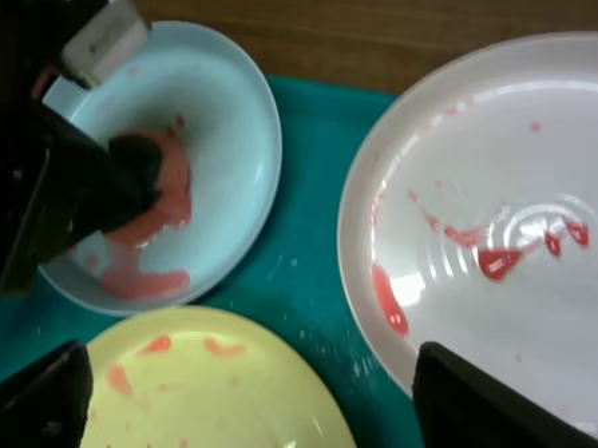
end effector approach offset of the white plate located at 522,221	111 millimetres
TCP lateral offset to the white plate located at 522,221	127 millimetres right
